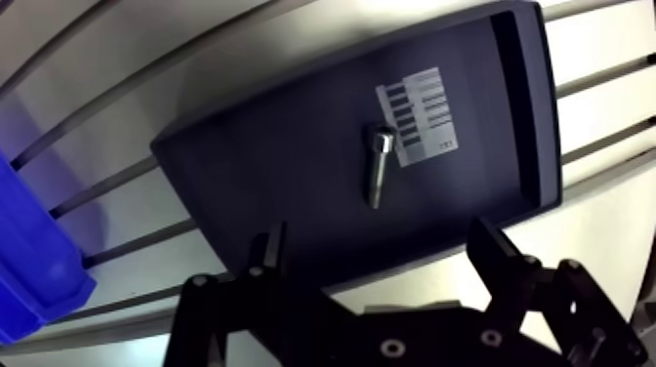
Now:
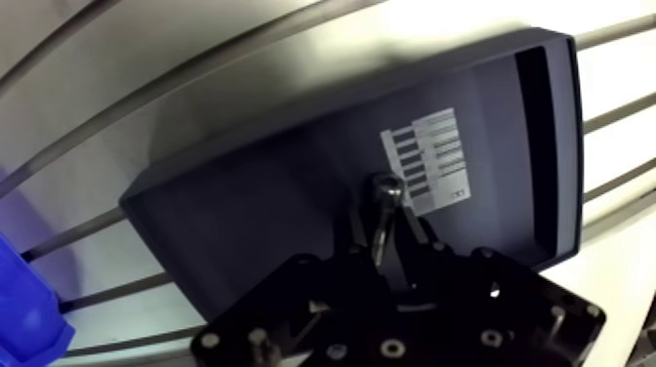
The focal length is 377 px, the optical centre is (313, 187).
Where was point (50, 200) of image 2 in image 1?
[82, 156]
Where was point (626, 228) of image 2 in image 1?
[611, 189]
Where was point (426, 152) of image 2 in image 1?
[415, 106]
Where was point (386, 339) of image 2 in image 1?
on the gripper
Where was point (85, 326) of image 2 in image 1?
[106, 280]
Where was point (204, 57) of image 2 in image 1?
[226, 25]
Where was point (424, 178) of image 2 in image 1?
[415, 128]
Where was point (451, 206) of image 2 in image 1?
[440, 156]
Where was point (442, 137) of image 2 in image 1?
[430, 92]
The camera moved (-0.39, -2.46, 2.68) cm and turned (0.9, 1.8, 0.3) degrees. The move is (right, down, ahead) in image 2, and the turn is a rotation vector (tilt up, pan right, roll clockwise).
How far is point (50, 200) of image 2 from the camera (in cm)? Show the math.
Match in image 1: (82, 156)
Lens distortion: too large to triangulate
Depth: about 18.5 cm
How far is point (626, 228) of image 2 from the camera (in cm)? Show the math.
Match in image 1: (611, 189)
Lens distortion: too large to triangulate
Depth: about 19.1 cm
